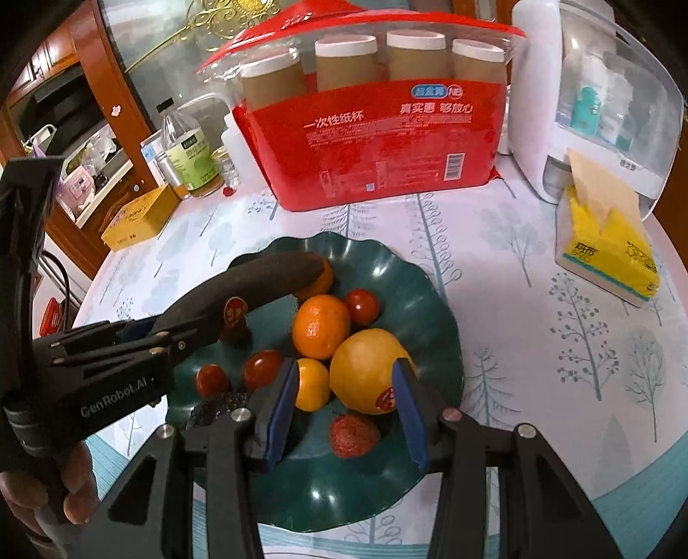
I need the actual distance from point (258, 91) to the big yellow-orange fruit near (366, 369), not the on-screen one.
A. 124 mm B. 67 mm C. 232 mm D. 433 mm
C
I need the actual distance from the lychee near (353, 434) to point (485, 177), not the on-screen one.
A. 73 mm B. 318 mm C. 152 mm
B
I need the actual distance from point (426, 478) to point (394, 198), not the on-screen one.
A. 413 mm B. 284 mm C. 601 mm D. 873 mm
B
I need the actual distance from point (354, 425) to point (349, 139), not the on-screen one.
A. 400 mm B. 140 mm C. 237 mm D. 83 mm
C
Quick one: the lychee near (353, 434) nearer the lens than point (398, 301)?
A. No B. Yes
B
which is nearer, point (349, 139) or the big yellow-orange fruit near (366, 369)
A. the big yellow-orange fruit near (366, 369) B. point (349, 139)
A
